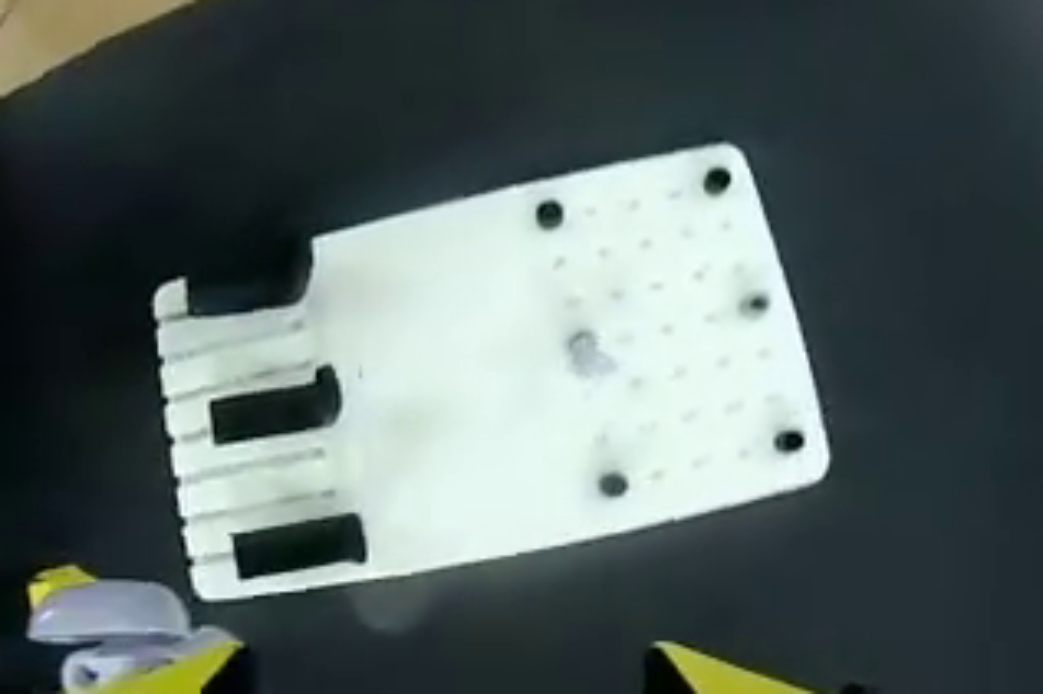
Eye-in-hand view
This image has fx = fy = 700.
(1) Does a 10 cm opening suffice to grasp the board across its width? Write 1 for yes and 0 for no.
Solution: 0
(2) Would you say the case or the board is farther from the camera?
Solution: board
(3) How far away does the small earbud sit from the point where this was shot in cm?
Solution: 26.8
